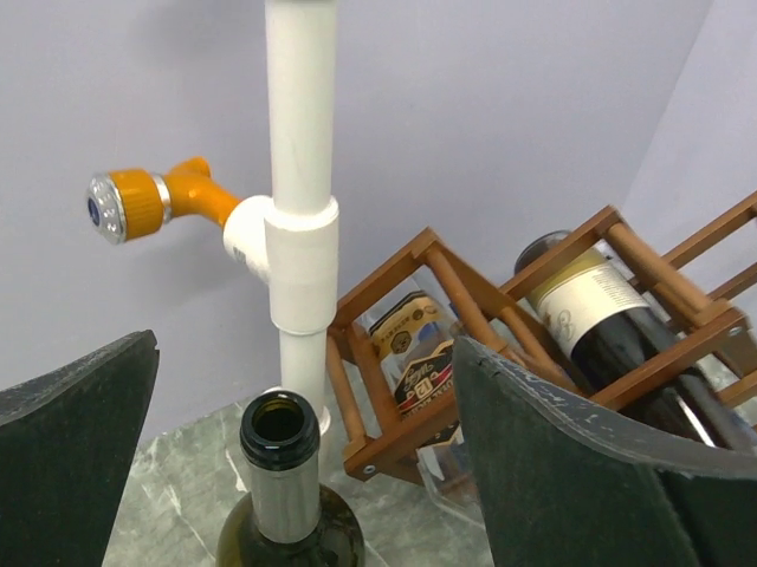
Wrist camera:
Robot, is the dark wine bottle at column 292, row 526 under 6.4 centimeters from your finger tips?
=> No.
Is the wine rack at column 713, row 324 on the gripper's right or left side?
=> Right.
20 centimeters forward along the gripper axis — would that still leave it short of the wine rack?
=> No.
